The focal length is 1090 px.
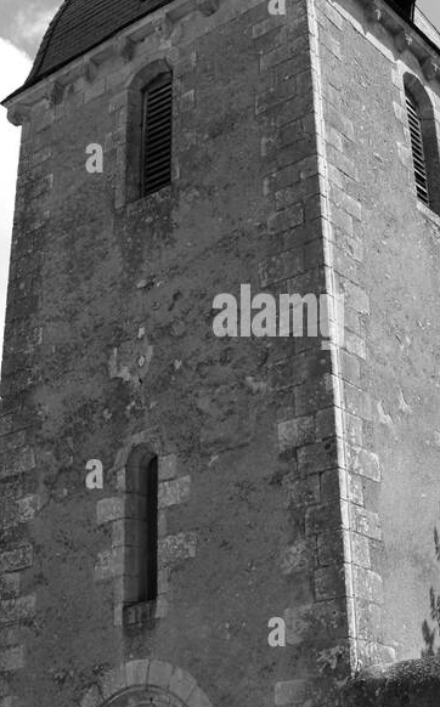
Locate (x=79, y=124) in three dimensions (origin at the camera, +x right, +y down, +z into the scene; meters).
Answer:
(-1.64, -2.69, 12.93)

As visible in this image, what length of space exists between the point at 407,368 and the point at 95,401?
319 cm

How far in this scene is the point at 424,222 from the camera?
38.3ft

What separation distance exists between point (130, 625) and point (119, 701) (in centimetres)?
69

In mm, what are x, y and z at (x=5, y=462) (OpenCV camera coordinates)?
(-2306, 1174, 11856)

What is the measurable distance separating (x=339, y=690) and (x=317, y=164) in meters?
4.70

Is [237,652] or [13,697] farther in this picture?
[13,697]

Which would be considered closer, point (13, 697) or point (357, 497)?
point (357, 497)

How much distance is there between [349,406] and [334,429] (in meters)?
0.35

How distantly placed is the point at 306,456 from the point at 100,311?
3.46m

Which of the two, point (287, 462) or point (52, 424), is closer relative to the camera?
point (287, 462)

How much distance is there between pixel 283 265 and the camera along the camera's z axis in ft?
32.6

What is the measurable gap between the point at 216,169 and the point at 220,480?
3.27 metres

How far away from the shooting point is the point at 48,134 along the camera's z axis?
522 inches

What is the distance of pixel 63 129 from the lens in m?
13.1

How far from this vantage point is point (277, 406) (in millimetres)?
9409

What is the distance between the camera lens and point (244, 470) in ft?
31.0

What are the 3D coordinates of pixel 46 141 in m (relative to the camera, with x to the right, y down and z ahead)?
(-2.07, -2.54, 13.24)

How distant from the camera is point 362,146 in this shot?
10.9 m

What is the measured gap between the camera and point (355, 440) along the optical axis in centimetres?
912

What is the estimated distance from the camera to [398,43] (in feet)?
40.9
